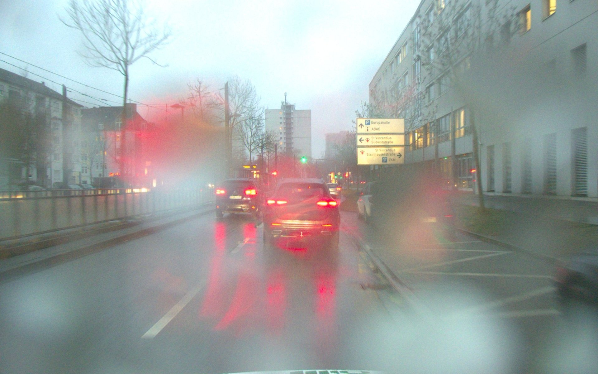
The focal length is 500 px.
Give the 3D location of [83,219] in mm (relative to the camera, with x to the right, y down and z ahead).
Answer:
(-5291, 810, 12047)

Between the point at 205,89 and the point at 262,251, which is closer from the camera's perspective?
the point at 262,251

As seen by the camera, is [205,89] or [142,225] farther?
[205,89]

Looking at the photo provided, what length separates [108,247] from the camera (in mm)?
11306

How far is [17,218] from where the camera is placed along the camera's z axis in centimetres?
929

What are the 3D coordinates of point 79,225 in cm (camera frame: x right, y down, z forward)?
(-522, 93, 1170)

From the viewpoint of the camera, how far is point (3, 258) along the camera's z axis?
28.2 feet

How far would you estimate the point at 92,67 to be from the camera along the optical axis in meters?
16.0

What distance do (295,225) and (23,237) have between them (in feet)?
17.7

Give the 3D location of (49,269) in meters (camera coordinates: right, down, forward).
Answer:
(-4.44, 1.42, 8.77)

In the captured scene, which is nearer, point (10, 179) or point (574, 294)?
point (574, 294)

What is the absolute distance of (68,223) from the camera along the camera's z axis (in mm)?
11381

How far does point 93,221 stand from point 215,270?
574 centimetres

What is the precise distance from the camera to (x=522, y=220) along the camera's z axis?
1436 centimetres

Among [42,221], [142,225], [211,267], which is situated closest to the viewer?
[211,267]

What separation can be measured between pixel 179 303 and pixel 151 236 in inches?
320

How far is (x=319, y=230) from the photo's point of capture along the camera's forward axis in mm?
11263

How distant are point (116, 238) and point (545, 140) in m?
22.1

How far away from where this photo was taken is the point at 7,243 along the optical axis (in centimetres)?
912

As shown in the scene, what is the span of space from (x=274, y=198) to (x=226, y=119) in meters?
26.1

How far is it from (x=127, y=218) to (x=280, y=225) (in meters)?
6.16

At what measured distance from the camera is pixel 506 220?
47.9 feet

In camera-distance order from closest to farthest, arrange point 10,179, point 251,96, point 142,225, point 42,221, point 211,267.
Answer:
1. point 211,267
2. point 42,221
3. point 142,225
4. point 10,179
5. point 251,96
